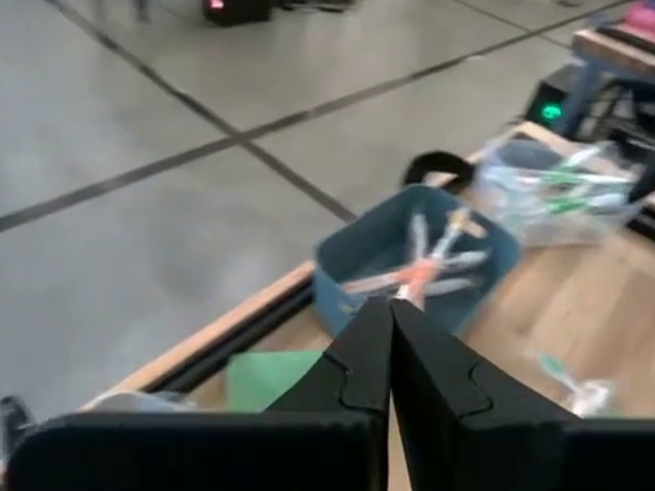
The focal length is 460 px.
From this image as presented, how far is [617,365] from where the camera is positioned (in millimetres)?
475

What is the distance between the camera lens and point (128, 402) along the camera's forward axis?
28.7cm

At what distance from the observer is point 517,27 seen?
175.73 inches

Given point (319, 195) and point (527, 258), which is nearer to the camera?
point (527, 258)

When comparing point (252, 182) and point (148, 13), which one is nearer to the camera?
point (252, 182)

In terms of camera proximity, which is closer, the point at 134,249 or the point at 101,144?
the point at 134,249

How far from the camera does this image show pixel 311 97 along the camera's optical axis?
2.69 m

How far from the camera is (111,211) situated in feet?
5.70

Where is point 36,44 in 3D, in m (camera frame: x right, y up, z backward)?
(-1.608, 1.110, -2.601)

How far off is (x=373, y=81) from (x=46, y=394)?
2509 millimetres

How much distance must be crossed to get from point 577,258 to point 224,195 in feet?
5.03

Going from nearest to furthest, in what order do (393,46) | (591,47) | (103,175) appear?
(591,47) → (103,175) → (393,46)

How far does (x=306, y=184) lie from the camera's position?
2.05 meters

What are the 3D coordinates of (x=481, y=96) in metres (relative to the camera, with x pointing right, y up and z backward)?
(1.061, 1.025, -3.113)

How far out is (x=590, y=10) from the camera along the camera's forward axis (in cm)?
485.6

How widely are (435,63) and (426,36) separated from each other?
60.8 centimetres

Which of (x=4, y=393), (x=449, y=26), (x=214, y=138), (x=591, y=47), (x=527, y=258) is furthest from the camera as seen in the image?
(x=449, y=26)

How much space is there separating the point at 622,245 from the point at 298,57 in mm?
2787

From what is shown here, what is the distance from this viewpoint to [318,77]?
288.9 cm

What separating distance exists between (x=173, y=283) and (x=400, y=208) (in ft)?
3.90

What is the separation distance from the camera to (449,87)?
311.9 centimetres

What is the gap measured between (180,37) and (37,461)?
3.38 meters

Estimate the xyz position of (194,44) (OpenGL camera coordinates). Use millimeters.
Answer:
(-844, 1277, -2962)
